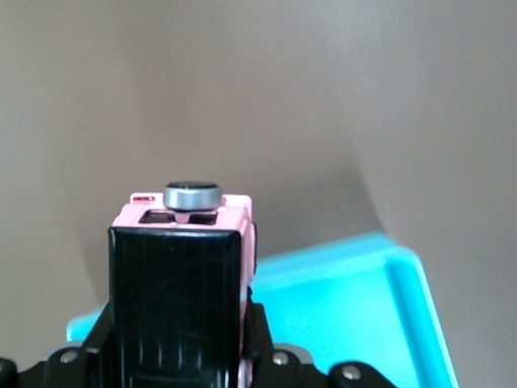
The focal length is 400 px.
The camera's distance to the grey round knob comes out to 5.6 in.
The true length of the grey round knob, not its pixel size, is 0.8 in.
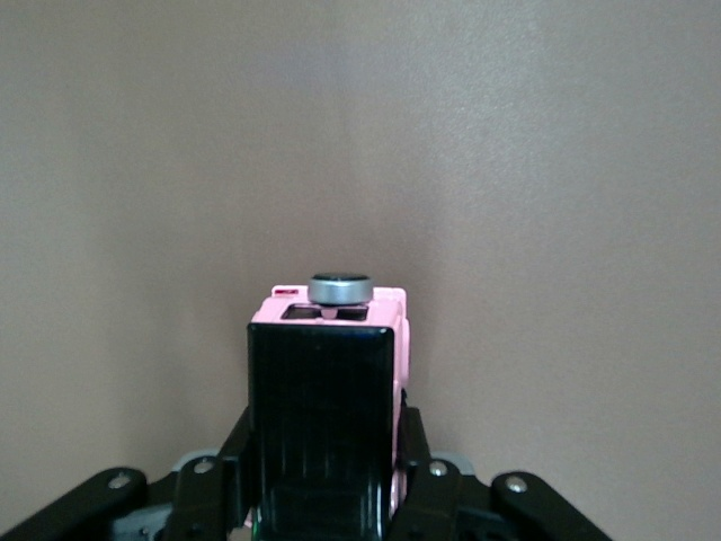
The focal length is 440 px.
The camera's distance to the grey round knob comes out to 5.2 in.
